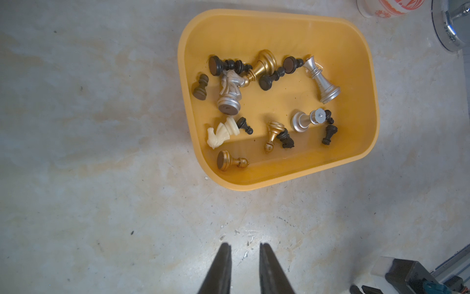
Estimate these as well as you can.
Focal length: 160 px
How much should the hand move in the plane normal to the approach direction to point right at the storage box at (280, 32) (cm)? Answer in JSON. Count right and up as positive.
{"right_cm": 4.9, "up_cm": 11.9}
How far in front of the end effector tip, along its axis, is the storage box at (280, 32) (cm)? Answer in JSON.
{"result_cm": 17.0}
